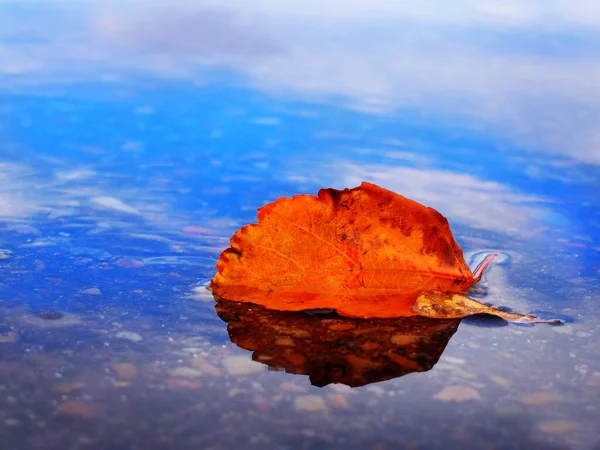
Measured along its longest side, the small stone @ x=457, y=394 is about 0.01 metres.
